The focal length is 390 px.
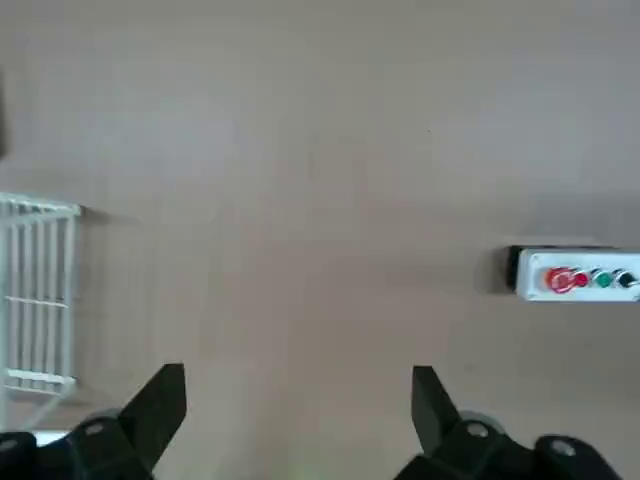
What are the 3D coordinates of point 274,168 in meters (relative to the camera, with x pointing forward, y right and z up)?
(0.590, -0.072, 0.117)

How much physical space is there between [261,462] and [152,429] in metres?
0.664

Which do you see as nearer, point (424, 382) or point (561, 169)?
point (424, 382)

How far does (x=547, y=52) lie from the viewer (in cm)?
56.3

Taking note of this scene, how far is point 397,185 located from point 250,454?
1.737ft

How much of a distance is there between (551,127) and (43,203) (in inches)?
30.84

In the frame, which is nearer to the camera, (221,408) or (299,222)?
(299,222)

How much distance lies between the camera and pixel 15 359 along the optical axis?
63.6cm

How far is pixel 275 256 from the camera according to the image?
616 mm

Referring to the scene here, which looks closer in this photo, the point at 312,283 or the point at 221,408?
the point at 312,283

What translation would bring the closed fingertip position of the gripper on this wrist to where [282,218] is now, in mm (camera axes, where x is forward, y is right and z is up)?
(449, -53, 93)

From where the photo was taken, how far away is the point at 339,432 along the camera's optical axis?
677mm

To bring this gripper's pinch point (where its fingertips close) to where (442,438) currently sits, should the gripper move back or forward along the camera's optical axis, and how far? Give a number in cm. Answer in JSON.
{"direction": "back", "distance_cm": 5.5}

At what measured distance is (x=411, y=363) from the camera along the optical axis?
0.654 meters

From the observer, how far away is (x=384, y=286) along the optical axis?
2.060ft

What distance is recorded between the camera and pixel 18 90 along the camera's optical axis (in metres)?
0.565

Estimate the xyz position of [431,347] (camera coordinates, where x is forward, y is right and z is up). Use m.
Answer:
(0.649, 0.184, -0.171)

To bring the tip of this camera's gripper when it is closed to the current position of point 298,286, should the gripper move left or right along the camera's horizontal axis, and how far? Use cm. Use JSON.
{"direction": "left", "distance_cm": 2.9}

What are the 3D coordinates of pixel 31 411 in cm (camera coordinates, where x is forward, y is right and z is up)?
(65.6, -49.5, -28.3)

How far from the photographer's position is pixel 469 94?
1.880 feet

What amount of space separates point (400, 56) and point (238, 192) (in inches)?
12.30

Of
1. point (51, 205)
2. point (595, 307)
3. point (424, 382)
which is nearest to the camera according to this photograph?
point (424, 382)

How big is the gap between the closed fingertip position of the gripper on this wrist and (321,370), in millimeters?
523

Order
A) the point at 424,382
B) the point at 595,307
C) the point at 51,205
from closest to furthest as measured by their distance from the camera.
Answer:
the point at 424,382, the point at 51,205, the point at 595,307

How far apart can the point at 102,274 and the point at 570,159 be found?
0.757m

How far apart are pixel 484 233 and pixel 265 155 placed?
0.363 m

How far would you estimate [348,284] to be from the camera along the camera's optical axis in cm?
62.6
